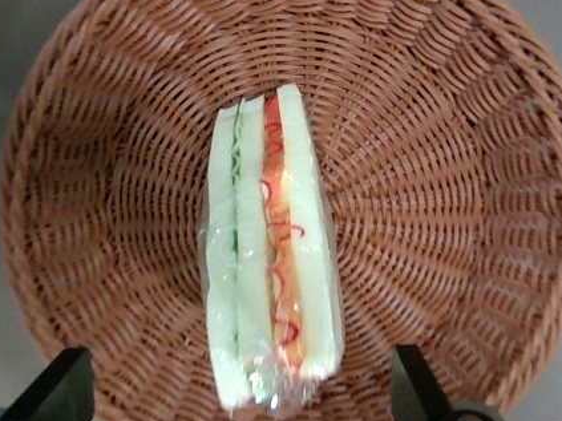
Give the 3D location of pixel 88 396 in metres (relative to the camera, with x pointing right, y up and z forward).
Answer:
(-0.054, -0.052, 0.149)

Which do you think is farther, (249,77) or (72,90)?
(249,77)

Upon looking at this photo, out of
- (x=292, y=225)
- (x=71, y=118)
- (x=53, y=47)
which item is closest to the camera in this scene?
(x=292, y=225)

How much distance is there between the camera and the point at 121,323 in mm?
306

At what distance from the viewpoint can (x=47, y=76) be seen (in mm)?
250

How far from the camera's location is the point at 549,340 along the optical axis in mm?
253

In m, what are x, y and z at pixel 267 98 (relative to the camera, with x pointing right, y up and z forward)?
(-0.007, 0.058, 0.268)

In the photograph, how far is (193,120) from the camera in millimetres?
288

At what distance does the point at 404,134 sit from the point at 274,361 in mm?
150

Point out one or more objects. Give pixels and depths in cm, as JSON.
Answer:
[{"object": "basket", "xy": [453, 128], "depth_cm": 27.8}, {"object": "sandwich", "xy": [273, 255], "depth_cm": 21.1}]

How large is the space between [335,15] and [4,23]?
19.2 cm

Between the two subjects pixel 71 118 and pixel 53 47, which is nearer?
pixel 53 47

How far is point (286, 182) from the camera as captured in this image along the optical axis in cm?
22.7

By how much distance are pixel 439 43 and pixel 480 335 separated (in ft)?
0.523

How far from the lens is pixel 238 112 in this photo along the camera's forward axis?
26.3cm

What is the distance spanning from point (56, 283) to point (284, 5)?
0.628ft

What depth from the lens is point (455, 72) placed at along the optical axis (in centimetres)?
26.4

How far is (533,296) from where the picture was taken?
0.261 m
